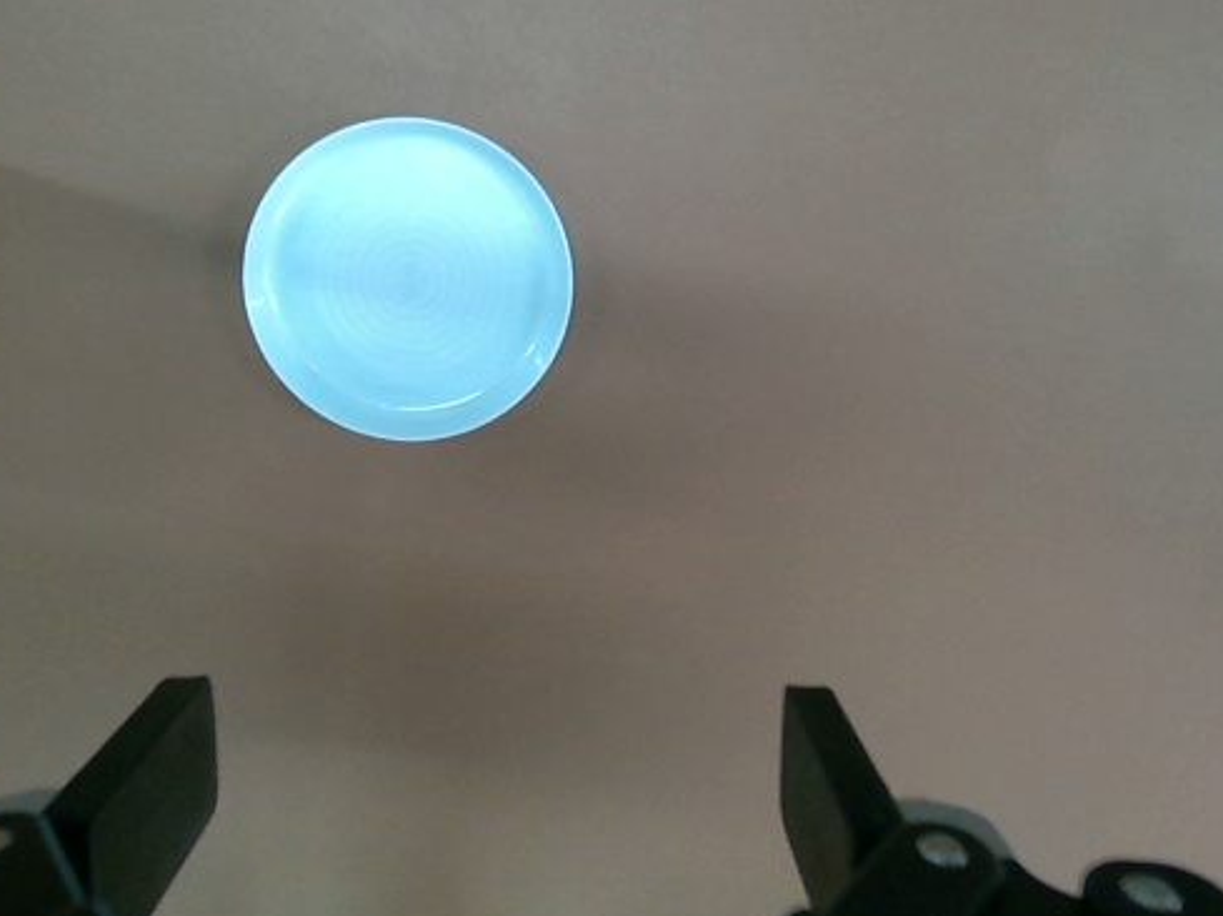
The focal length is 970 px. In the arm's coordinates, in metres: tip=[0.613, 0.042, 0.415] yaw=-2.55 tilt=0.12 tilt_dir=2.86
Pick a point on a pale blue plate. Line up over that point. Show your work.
Pale blue plate: pixel (406, 254)
Where the gripper would land: (490, 312)
Error right in the picture ≈ -0.047 m
Error up in the picture ≈ 0.035 m
Picture right, in the arm's axes = (cos(yaw), sin(yaw)) = (cos(-2.55), sin(-2.55)) = (-0.830, -0.558)
Picture up, in the arm's axes = (-sin(yaw), cos(yaw)) = (0.558, -0.830)
Move = error right × picture right + error up × picture up = -0.047 × (-0.830, -0.558) + 0.035 × (0.558, -0.830) = (0.059, -0.003) m
New position = tip + move = (0.613, 0.042) + (0.059, -0.003) = (0.672, 0.039) m
Length of the move = √(0.059² + (-0.003)²) = 0.059 m
Lined up to begin with (within 0.02 m)? 0.059 ≥ 0.02, so no
